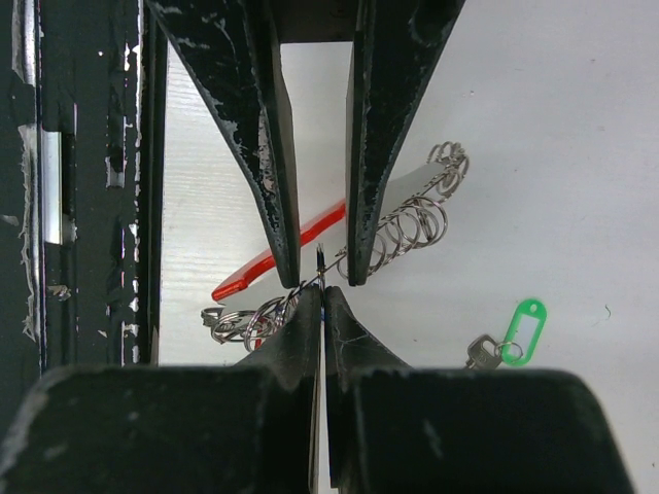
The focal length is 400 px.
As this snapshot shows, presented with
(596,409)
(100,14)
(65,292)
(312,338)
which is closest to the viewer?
(596,409)

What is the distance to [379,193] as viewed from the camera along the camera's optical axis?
103 millimetres

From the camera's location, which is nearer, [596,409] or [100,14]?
[596,409]

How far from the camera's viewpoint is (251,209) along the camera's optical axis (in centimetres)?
25.6

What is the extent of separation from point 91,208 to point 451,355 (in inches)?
9.99

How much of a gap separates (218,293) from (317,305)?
0.154 meters

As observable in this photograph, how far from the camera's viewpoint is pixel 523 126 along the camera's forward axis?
10.10 inches

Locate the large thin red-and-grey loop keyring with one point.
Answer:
(269, 272)

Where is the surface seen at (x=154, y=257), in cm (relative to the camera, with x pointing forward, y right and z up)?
(25.6, -11.2, -0.6)

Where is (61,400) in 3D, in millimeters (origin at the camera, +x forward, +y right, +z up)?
(32, -22, -12)

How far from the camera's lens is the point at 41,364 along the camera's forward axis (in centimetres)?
25.8

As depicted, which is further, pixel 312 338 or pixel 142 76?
pixel 142 76

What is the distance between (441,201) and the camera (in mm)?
261

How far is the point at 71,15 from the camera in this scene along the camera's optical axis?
23.3 cm

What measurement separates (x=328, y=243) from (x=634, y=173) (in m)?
0.208

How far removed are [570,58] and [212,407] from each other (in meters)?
0.305

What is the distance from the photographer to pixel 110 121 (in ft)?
0.796

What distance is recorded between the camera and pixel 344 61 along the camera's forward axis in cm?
24.6
